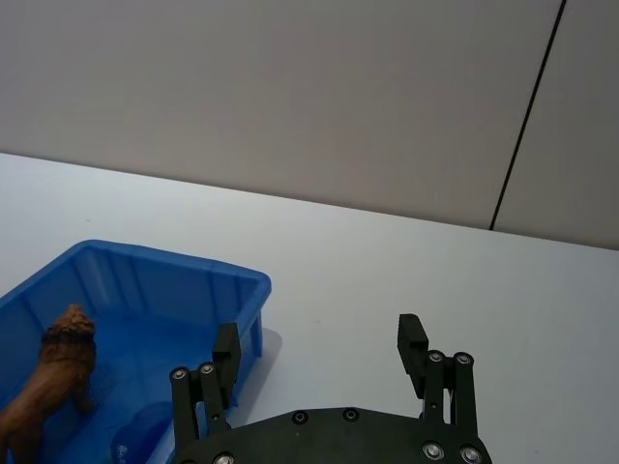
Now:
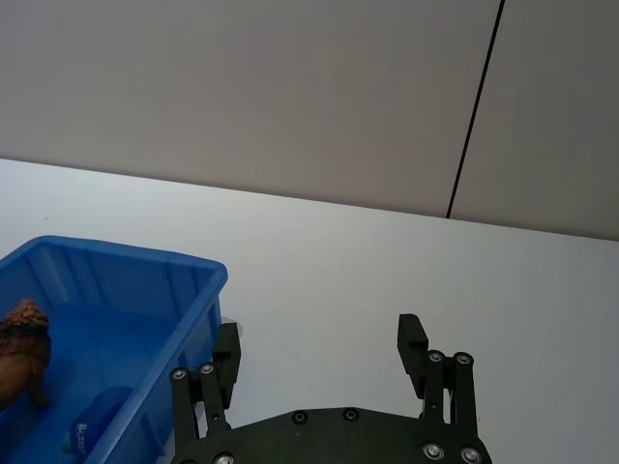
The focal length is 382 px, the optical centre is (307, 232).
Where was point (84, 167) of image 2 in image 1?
[124, 171]
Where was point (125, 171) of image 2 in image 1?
[163, 175]
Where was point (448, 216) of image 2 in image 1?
[491, 227]
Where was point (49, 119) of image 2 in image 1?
[93, 124]
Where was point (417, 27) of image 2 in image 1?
[467, 31]
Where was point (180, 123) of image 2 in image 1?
[219, 128]
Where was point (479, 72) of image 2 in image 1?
[533, 78]
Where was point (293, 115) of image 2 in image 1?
[334, 121]
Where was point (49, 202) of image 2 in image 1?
[91, 205]
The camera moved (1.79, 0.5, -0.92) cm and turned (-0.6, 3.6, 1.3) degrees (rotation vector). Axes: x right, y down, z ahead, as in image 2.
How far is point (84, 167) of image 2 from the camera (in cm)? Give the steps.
Match in image 1: (124, 171)
Lens distortion: small
With the camera's turn undone = (124, 171) rotated by (0.6, -3.6, -1.3) degrees = (92, 169)
Shift in x = 92 - 84 = 8 px, too small to triangulate
Depth by eye ≈ 59.2 cm
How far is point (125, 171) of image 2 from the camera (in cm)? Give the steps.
Match in image 1: (163, 175)
Lens distortion: small
With the camera's turn undone = (163, 175) rotated by (0.6, -3.6, -1.3) degrees = (133, 173)
Shift in x = 133 - 125 = 8 px, too small to triangulate
Depth by eye ≈ 58.1 cm
